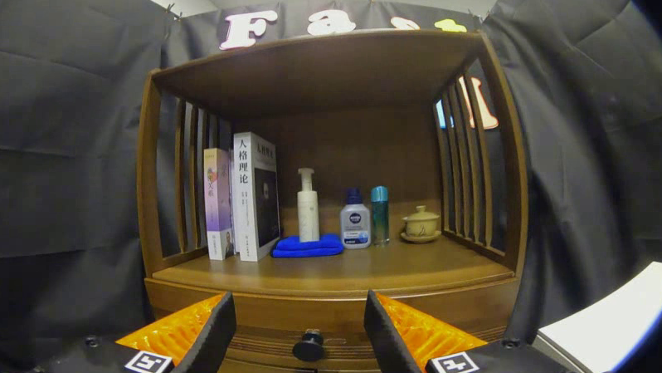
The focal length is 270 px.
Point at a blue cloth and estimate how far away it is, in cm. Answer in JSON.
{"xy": [291, 247], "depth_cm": 50.5}
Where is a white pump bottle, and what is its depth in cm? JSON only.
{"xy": [306, 196], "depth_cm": 56.8}
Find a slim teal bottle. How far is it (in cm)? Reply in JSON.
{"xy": [380, 196], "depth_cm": 54.9}
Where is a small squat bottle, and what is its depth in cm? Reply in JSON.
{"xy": [354, 217], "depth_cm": 54.2}
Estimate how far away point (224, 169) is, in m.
0.515
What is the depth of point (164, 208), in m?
0.864
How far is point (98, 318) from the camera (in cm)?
58.6
